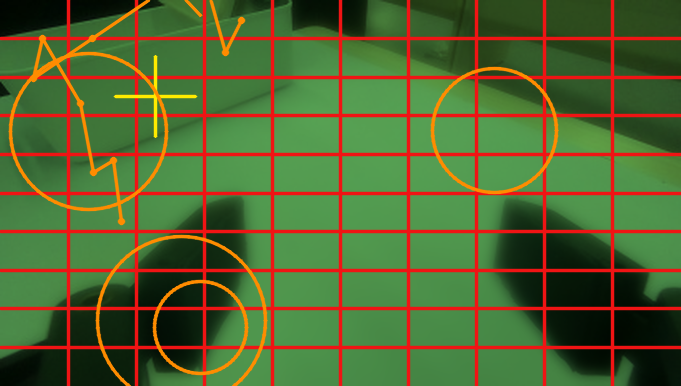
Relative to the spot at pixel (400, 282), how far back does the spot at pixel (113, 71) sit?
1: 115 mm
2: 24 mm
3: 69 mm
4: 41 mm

3

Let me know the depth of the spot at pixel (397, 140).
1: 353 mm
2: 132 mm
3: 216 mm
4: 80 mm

1

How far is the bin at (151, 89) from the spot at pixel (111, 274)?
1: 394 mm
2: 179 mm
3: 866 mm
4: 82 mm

2

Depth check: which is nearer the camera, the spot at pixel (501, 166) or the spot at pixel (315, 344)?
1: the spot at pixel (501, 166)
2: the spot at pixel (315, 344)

2

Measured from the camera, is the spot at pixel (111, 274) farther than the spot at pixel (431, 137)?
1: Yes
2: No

2

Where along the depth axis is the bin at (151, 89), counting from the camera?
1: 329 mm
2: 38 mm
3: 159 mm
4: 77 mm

1

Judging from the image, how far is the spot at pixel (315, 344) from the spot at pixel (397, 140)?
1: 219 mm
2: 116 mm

1

